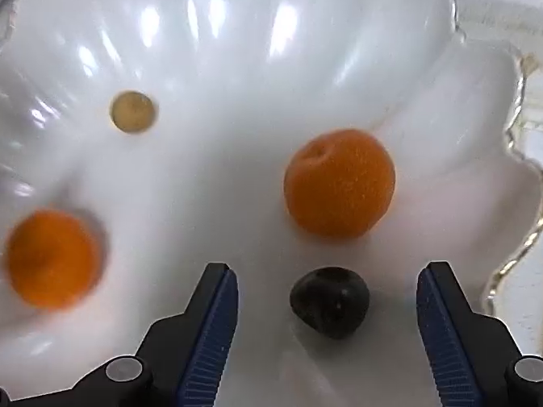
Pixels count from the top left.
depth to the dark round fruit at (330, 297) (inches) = 6.9
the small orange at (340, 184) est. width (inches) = 1.8
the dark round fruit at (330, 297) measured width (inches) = 1.1
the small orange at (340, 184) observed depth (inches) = 7.5
